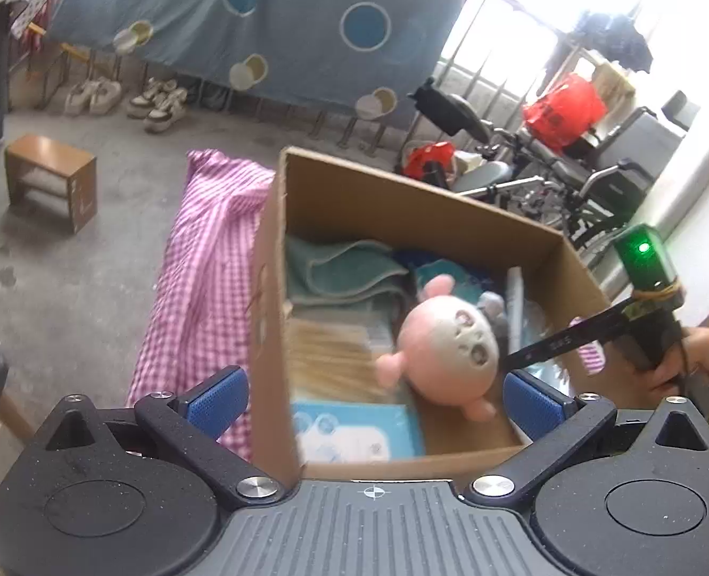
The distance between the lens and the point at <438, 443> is 11.4 in.
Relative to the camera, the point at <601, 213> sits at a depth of 44.6 in.
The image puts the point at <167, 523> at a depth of 1.8 in.
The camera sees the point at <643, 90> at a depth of 56.5 in.
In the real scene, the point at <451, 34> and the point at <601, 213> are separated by 36.6 in, point to point.
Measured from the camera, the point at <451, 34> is 53.5 in away.
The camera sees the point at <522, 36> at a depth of 54.4 in.
